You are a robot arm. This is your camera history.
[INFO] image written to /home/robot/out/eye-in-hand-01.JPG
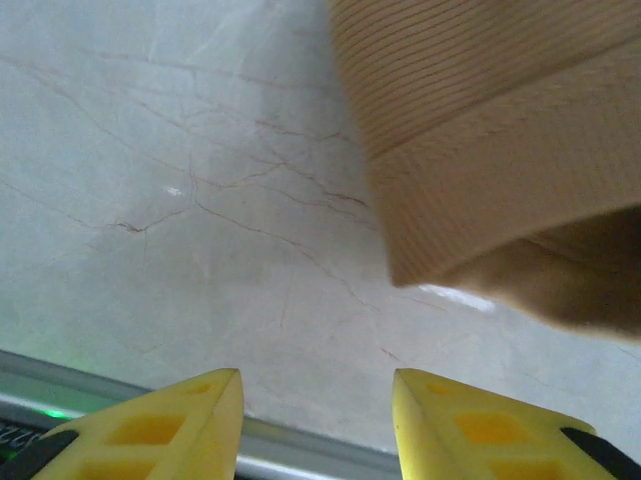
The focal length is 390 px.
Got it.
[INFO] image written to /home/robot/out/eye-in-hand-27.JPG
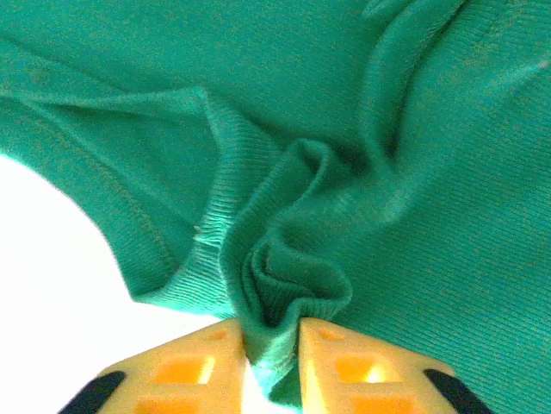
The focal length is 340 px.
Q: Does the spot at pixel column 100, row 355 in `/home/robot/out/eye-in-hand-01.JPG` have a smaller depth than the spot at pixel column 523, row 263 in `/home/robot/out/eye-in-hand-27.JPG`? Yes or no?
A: No.
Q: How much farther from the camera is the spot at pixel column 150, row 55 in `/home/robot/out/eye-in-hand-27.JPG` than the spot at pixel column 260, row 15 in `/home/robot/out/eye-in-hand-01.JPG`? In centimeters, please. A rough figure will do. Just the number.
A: 3
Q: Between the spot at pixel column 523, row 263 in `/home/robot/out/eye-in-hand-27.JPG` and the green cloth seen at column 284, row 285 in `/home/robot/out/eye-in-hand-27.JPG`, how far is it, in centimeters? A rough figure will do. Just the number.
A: 7
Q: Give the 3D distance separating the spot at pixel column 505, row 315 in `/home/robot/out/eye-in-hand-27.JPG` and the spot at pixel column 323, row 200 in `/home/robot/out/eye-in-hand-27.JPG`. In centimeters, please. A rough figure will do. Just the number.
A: 6
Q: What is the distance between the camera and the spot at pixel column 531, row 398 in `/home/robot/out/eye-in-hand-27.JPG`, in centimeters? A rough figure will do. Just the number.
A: 10
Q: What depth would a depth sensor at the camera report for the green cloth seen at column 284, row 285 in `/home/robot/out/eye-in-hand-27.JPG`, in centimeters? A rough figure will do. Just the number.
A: 9
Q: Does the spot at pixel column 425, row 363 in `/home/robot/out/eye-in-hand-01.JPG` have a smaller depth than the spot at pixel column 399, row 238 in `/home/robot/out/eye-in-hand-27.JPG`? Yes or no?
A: No.
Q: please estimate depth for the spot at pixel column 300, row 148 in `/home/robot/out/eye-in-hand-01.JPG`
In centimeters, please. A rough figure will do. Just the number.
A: 10
